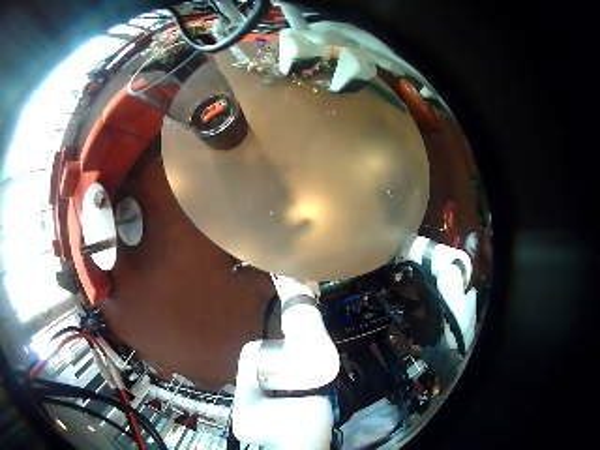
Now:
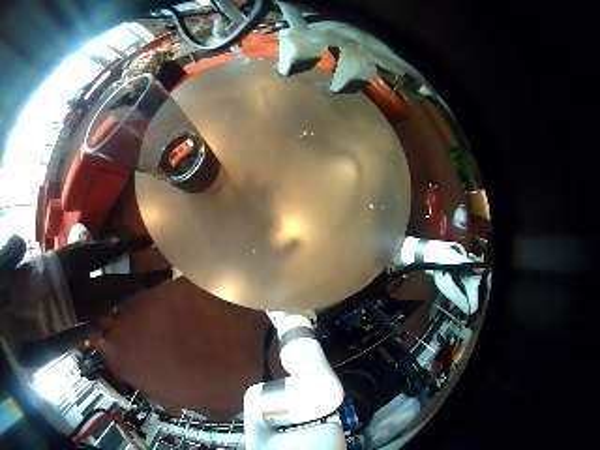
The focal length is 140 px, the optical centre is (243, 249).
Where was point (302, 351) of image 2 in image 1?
[304, 319]
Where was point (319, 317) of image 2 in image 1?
[322, 295]
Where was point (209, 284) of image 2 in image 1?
[223, 240]
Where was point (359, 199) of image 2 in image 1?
[378, 183]
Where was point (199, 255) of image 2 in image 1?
[217, 213]
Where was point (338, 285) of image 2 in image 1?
[347, 263]
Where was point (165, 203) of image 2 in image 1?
[190, 159]
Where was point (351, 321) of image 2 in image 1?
[352, 306]
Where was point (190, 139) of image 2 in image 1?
[224, 99]
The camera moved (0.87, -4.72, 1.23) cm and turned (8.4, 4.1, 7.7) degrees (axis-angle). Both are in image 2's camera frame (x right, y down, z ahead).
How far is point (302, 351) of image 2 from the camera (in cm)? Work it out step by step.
Match in image 1: (304, 319)
Lens distortion: too large to triangulate
Depth ~ 22.3 cm
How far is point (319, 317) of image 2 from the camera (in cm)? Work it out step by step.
Match in image 1: (322, 295)
Lens distortion: too large to triangulate
Depth ~ 41.3 cm
